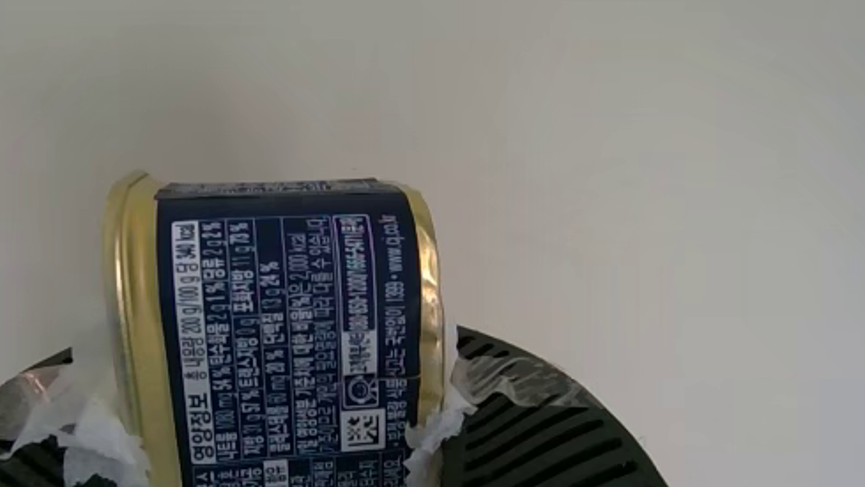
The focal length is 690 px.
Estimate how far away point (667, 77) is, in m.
0.242
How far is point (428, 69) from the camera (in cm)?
23.5
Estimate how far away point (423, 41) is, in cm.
23.3
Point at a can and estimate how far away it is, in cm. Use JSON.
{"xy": [276, 307], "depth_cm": 10.2}
